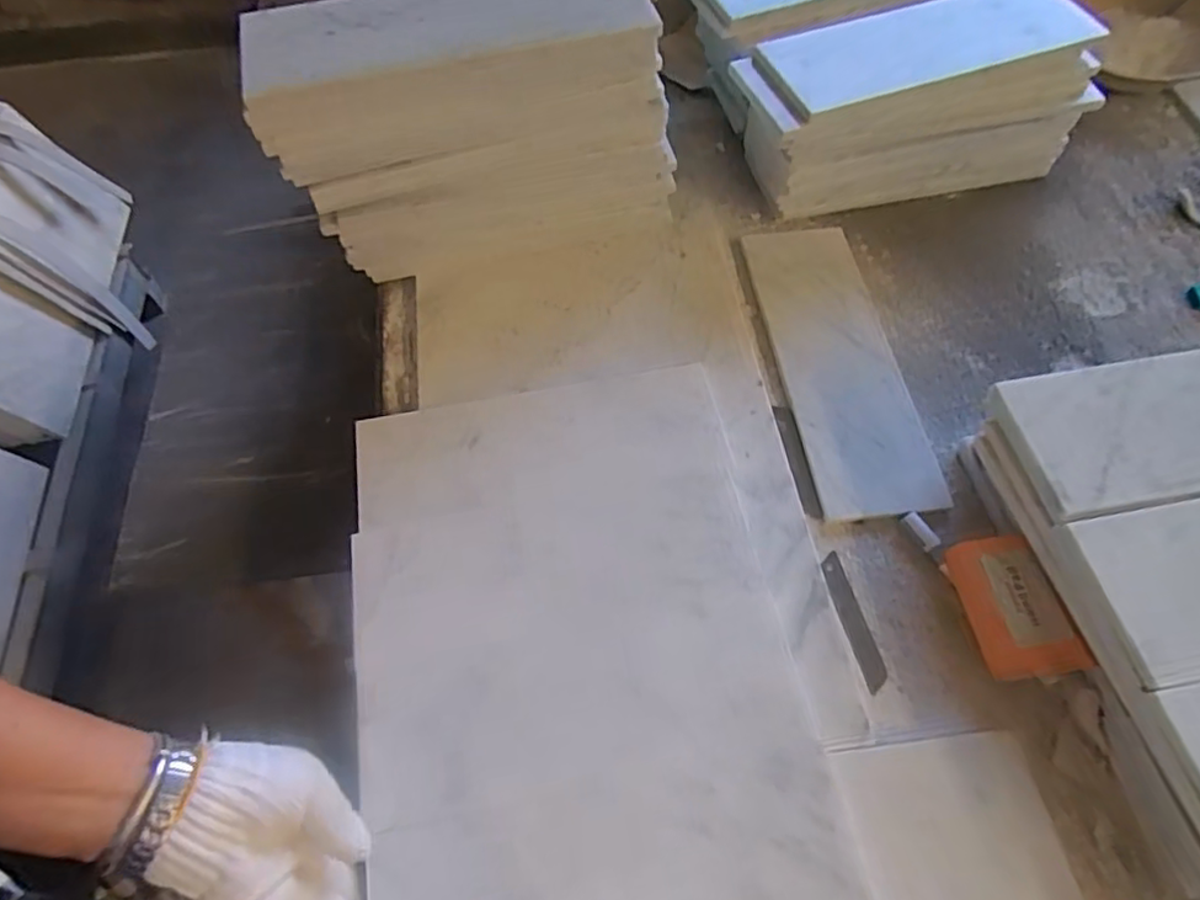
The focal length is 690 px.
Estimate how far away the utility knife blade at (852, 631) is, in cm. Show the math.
Endpoints: (827, 555), (882, 689)
Actual size ≈ 10.6 cm
Apparent size = √((882 - 827)² + (689 - 555)²) = 145 px
Distance = focal length · actual size / apparent size = 690 · 10.6 / 145 = 50.4 cm
